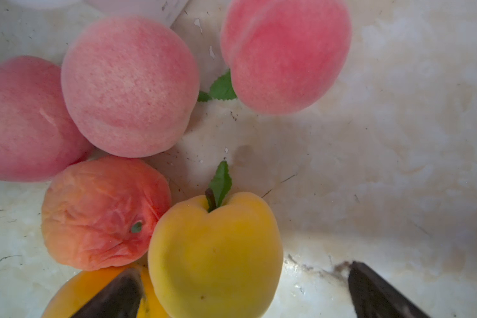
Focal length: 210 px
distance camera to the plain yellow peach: 0.109m.
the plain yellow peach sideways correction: 0.016m to the left.
